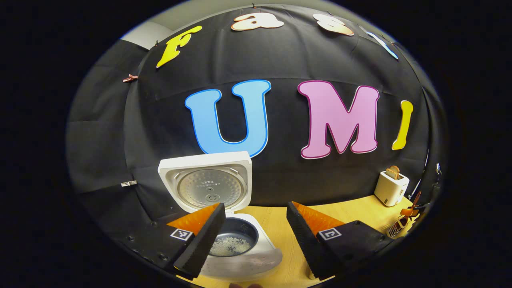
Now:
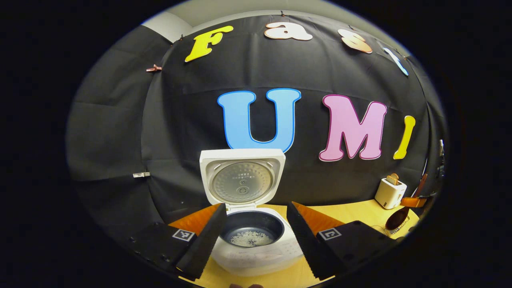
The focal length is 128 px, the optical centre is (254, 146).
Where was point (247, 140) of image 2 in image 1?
[219, 141]
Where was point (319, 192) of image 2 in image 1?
[308, 192]
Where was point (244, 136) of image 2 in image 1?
[214, 137]
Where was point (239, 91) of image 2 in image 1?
[205, 90]
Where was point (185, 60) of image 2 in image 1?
[157, 65]
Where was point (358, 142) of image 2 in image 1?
[347, 133]
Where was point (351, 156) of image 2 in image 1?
[341, 150]
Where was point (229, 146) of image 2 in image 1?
[201, 150]
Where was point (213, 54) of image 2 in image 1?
[181, 56]
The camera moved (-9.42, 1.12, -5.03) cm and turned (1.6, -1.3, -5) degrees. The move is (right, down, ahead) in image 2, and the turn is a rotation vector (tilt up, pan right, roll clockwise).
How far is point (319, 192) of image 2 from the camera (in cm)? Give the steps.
Match in image 1: (308, 192)
Lens distortion: too large to triangulate
Depth by eye ~ 53.8 cm
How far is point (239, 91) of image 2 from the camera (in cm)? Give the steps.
Match in image 1: (205, 90)
Lens distortion: too large to triangulate
Depth by eye ~ 47.4 cm
